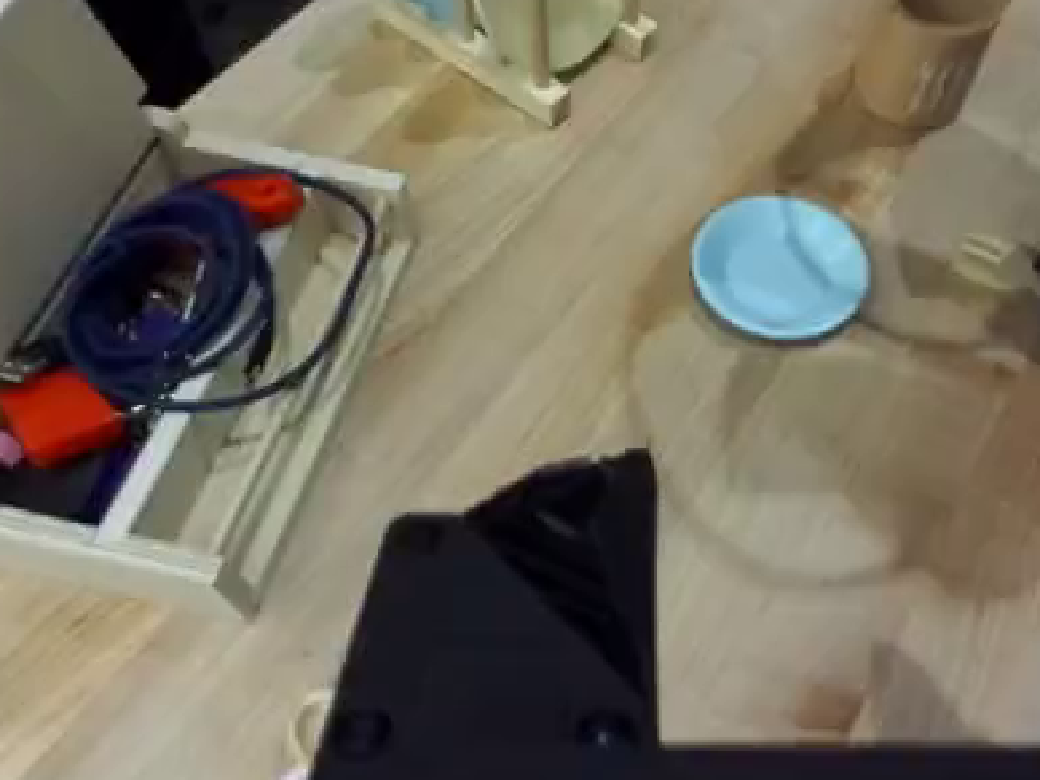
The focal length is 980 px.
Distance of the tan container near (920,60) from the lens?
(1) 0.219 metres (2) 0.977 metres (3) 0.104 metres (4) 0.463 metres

4

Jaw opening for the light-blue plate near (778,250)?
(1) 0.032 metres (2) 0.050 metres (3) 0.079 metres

3

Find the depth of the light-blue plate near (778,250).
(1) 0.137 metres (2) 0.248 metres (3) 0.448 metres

3

